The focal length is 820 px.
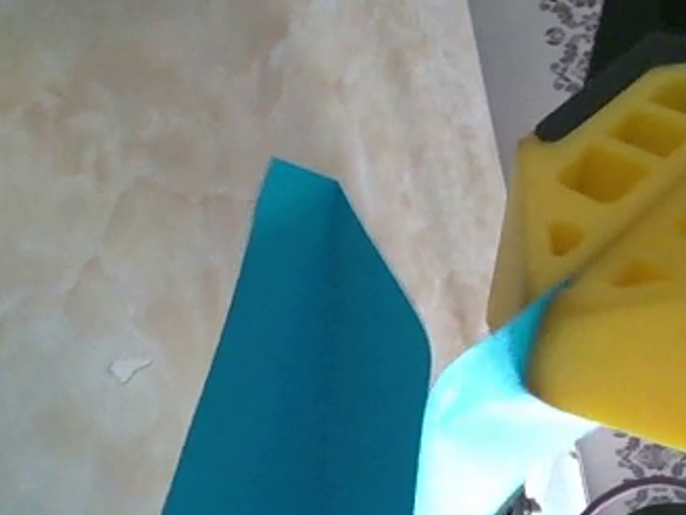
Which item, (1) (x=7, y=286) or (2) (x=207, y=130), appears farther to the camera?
(2) (x=207, y=130)

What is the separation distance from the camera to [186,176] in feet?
0.865

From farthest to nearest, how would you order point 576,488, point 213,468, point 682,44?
point 576,488 > point 682,44 > point 213,468

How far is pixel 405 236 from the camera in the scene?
425 mm

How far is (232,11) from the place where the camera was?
0.302 meters

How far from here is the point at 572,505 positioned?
703 mm

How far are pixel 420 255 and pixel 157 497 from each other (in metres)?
0.242

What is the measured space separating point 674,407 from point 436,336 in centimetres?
34.3

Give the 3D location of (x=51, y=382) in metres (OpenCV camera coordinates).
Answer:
(-0.071, 0.030, 0.200)

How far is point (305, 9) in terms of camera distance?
355 mm

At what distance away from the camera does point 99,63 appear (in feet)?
0.769

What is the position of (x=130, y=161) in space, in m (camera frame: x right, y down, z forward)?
(-0.060, -0.026, 0.240)

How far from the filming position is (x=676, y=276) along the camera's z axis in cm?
10.2

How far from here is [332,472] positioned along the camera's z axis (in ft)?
0.355

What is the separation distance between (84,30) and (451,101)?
12.74 inches

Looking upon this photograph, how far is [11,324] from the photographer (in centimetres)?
19.3

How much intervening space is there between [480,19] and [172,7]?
42.9 centimetres

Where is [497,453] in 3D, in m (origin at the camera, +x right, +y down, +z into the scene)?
(0.024, 0.031, 0.126)

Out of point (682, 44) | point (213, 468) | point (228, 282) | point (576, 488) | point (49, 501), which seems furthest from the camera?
point (576, 488)

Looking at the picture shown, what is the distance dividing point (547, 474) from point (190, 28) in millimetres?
470

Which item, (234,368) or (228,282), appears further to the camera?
(228,282)

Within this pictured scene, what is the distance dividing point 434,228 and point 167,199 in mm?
239
